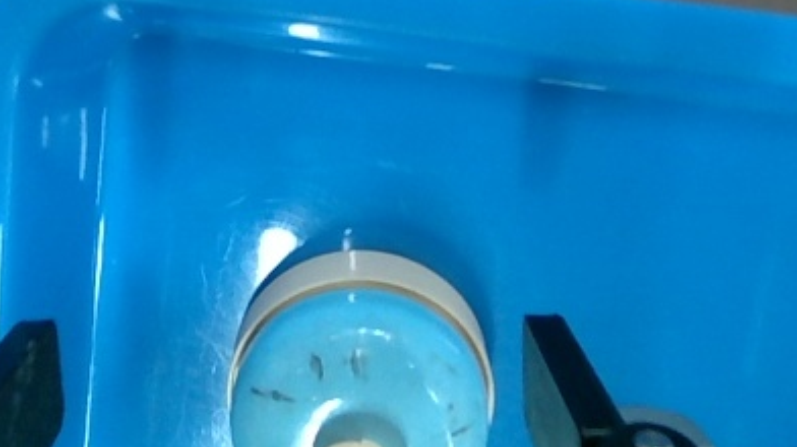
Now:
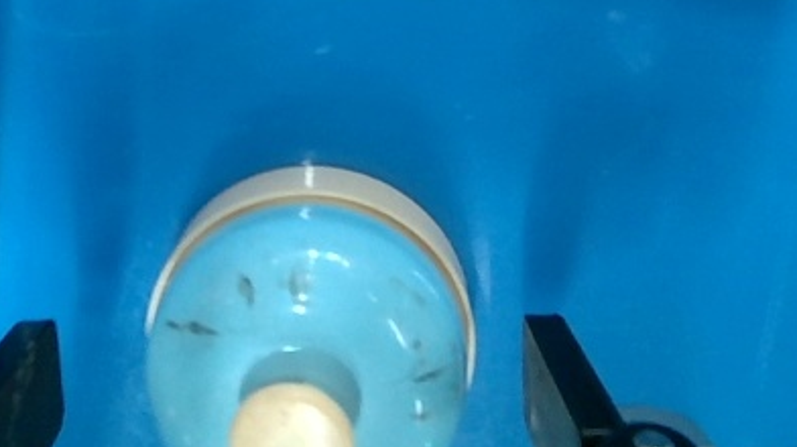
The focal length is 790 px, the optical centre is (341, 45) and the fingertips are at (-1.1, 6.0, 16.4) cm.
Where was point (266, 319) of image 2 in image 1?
[332, 389]
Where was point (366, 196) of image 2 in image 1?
[401, 276]
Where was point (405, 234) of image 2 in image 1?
[434, 310]
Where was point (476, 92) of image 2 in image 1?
[489, 187]
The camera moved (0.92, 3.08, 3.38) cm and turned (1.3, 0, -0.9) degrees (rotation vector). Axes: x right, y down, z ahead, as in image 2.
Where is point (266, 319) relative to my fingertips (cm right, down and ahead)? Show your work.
Match in image 1: (332, 389)
Lens distortion: small
Corrected for the turn = (332, 389) rotated by (-1.3, 0, 0.9) degrees = (326, 410)
Disparity in y = 410 - 319 = 91 px
Pixels from centre = 410 - 45 = 365 px
Depth = (focal length * move down - pixels from centre * move ahead) / disparity = (790 * 3.08 - 365 * 3.38) / 91 = (2433.2 - 1233.7) / 91 = 1199.5 / 91 = 13.2 cm
Right of the camera = (x - centre x) * depth / focal length = (266 - 341) * 13.2 / 790 = -1.3 cm
Down from the camera = (y - centre y) * depth / focal length = (319 - 45) * 13.2 / 790 = 4.6 cm
From the fingertips = (right, down, depth) - fingertips = (-1.3, 4.6, 13.2) - (-1.1, 6.0, 16.4) = (-0.2, -1.4, -3.2) cm
Between the fingers? maybe
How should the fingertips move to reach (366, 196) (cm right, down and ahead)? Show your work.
Match in image 1: (401, 276)
Lens distortion: small
Corrected for the turn = (401, 276) rotated by (-1.3, 0, 0.9) degrees = (398, 297)
Disparity in y = 297 - 196 = 101 px
Pixels from centre = 297 - 45 = 252 px
Depth = (focal length * move down - pixels from centre * move ahead) / disparity = (790 * 3.08 - 252 * 3.38) / 101 = (2433.2 - 851.76) / 101 = 1581.44 / 101 = 15.7 cm
Right of the camera = (x - centre x) * depth / focal length = (366 - 341) * 15.7 / 790 = 0.5 cm
Down from the camera = (y - centre y) * depth / focal length = (196 - 45) * 15.7 / 790 = 3.0 cm
From the fingertips = (right, down, depth) - fingertips = (0.5, 3.0, 15.7) - (-1.1, 6.0, 16.4) = (1.6, -3.0, -0.7) cm
Between the fingers? no
